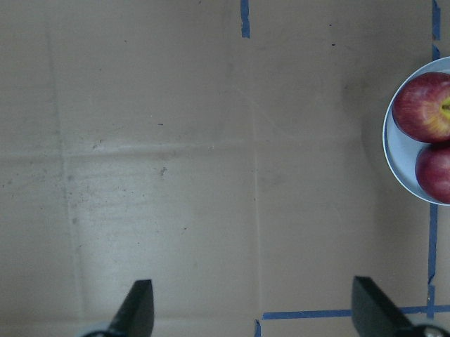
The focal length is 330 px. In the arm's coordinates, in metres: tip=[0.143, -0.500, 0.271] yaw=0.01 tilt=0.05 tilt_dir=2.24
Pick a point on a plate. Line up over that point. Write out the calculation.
Plate: pixel (402, 150)
Spot straight below the gripper: (243, 202)
Gap right in the image ≈ 0.201 m
Gap up in the image ≈ 0.064 m
Image right, in the arm's axes = (cos(yaw), sin(yaw)) = (cos(0.01), sin(0.01)) = (1.000, 0.010)
Image up, in the arm's axes = (-sin(yaw), cos(yaw)) = (-0.010, 1.000)
Move = gap right * image right + gap up * image up = 0.201 * (1.000, 0.010) + 0.064 * (-0.010, 1.000) = (0.200, 0.066) m
Target = tip + move = (0.143, -0.500) + (0.200, 0.066) = (0.343, -0.434) m
Length of the move = sqrt(0.200^2 + 0.066^2) = 0.211 m
Lined up before the move (within 0.02 m)? 0.211 >= 0.02, so no
